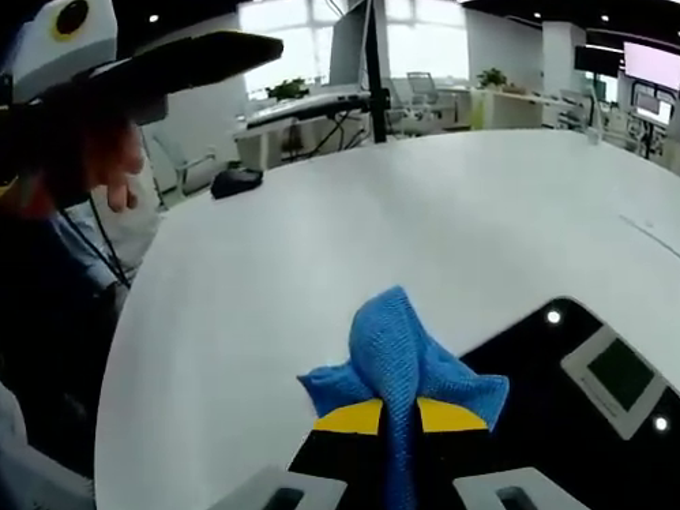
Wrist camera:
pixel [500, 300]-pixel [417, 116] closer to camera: Pixel [500, 300]
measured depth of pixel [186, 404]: 145 millimetres
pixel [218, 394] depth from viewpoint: 150 millimetres
